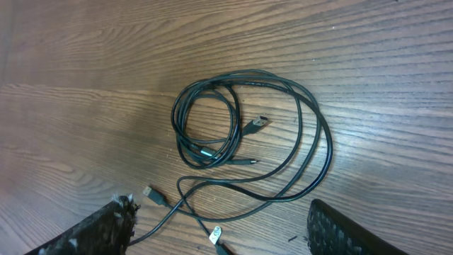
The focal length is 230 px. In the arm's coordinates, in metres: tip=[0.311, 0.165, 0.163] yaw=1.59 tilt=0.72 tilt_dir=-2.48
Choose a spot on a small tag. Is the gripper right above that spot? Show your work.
Small tag: pixel (214, 236)
Where the gripper would land: (299, 177)
Error right in the image ≈ -0.105 m
Error up in the image ≈ -0.078 m
Image right, in the arm's axes = (cos(yaw), sin(yaw)) = (cos(1.59), sin(1.59)) = (-0.019, 1.000)
Image up, in the arm's axes = (-sin(yaw), cos(yaw)) = (-1.000, -0.019)
Move = error right × image right + error up × image up = -0.105 × (-0.019, 1.000) + (-0.078) × (-1.000, -0.019) = (0.080, -0.104) m
New position = tip + move = (0.311, 0.165) + (0.080, -0.104) = (0.391, 0.061) m
Distance to move = √(0.080² + (-0.104)²) = 0.131 m
Lined up (within 0.02 m)? 0.131 ≥ 0.02, so no
